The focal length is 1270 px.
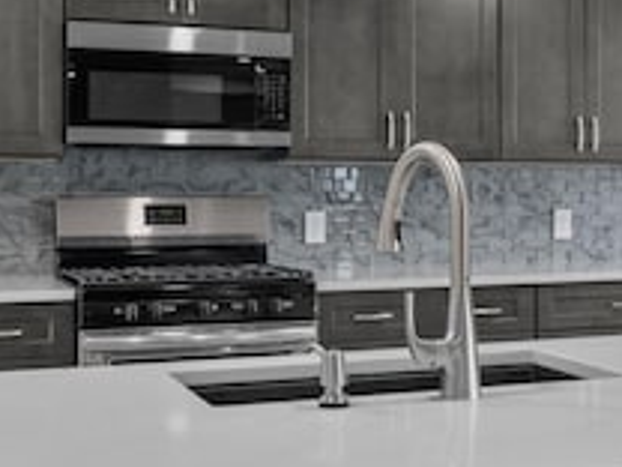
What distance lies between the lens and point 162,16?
4.20m

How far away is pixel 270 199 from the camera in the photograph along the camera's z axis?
4.77m

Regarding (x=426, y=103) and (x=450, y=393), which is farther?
(x=426, y=103)

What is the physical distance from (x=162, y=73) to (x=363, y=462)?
2.82m

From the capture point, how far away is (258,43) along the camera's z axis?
4308mm

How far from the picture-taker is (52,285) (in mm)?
4127

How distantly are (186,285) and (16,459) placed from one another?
2360mm

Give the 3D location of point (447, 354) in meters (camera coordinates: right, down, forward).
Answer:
(0.22, 0.19, 2.04)

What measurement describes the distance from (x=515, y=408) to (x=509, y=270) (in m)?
3.23

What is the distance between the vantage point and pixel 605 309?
4.57m

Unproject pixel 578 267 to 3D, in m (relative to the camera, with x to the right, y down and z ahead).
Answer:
(1.10, 0.14, 5.14)

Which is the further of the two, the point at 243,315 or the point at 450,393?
the point at 243,315

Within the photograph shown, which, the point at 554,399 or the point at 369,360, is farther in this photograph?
the point at 369,360

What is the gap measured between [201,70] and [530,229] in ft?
5.41

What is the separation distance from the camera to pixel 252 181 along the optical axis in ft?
15.6

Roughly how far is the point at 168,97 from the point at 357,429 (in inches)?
104

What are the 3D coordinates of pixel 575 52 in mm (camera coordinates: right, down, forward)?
(1014, -693, 4757)

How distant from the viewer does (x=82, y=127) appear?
163 inches

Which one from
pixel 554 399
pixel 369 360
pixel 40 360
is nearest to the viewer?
pixel 554 399

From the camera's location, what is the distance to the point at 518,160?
4.70m

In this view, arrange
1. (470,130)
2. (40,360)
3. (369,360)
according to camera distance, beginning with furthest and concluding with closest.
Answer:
(470,130), (40,360), (369,360)

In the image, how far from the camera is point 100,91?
13.6 feet

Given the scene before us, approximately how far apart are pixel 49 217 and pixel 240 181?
0.69m
